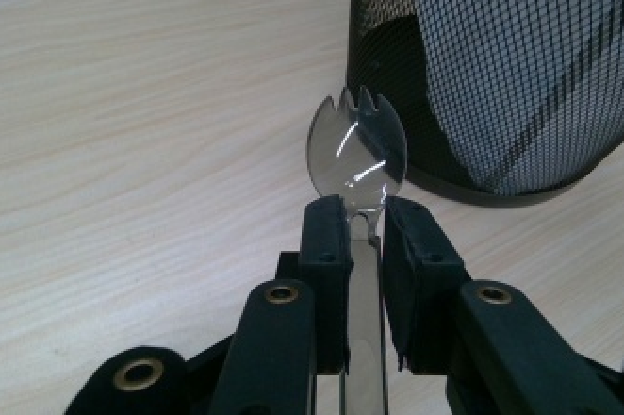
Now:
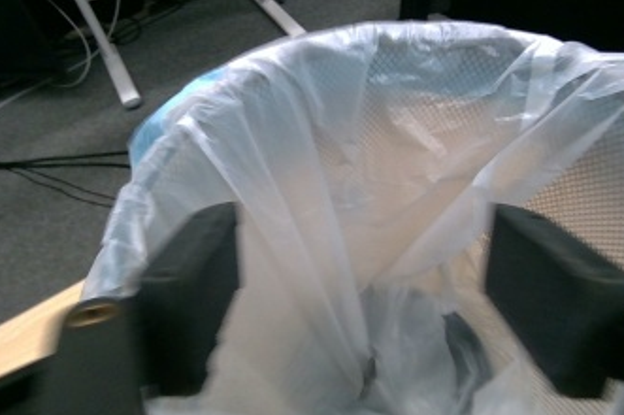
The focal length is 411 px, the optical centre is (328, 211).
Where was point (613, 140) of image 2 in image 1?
out of view
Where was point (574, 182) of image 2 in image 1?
out of view
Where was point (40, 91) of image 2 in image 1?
out of view
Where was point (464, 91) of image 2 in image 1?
out of view
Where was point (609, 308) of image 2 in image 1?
on the gripper
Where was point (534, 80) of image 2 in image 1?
out of view
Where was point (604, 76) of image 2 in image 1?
out of view
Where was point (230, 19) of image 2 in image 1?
out of view
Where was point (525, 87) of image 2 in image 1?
out of view
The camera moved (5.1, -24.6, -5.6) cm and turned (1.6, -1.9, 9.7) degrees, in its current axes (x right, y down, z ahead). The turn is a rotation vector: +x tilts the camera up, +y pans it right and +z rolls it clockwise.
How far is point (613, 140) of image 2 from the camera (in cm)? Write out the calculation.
Match in image 1: out of view, so can't triangulate
Depth: about 18.7 cm
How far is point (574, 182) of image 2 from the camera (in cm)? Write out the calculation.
Match in image 1: out of view, so can't triangulate
Depth: about 20.5 cm
